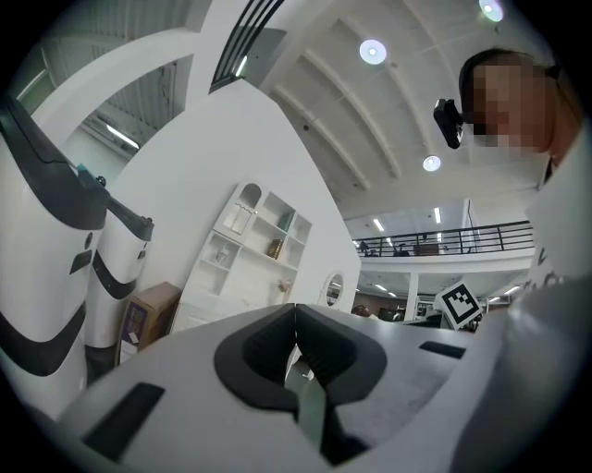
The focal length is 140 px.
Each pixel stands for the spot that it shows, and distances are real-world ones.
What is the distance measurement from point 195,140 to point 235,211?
38.47 inches

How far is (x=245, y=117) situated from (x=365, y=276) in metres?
6.446

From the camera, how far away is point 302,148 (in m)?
2.145

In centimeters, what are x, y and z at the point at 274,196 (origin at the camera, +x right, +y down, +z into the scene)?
(-21.3, -42.4, 149.2)

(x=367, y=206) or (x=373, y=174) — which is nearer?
(x=373, y=174)

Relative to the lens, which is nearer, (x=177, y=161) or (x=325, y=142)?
(x=177, y=161)

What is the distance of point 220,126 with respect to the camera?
133.8 cm

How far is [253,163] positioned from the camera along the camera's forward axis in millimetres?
1584

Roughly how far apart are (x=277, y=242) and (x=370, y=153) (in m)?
5.277

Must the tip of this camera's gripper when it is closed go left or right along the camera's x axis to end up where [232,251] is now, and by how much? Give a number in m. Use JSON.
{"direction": "left", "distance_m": 0.555}

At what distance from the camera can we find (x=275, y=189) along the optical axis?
1.736 m

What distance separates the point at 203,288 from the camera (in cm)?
109.2

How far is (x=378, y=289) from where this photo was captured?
611.2cm

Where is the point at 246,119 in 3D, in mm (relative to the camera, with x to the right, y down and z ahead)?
(-648, -1589, 1547)

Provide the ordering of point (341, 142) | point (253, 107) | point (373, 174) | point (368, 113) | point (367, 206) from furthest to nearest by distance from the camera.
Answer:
point (367, 206) > point (373, 174) > point (341, 142) > point (368, 113) > point (253, 107)

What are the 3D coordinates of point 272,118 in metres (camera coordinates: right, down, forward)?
(-0.334, -1.830, 1.811)

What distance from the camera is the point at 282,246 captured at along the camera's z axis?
147.6 cm

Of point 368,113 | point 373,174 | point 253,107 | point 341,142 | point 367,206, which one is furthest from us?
point 367,206

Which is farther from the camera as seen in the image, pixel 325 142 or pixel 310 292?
pixel 325 142

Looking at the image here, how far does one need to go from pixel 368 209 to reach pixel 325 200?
426.5cm

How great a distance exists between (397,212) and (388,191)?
1.010 m

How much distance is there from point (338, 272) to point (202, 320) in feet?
6.889

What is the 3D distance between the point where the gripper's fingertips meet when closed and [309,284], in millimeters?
1962

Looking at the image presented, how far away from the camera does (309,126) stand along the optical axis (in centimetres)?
410.9

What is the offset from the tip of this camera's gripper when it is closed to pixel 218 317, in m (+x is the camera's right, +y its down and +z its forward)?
(-0.466, 0.453, 0.614)

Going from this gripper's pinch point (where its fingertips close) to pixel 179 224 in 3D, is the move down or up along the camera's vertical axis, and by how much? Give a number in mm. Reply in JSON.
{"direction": "up", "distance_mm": 145}

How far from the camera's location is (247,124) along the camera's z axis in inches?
61.17
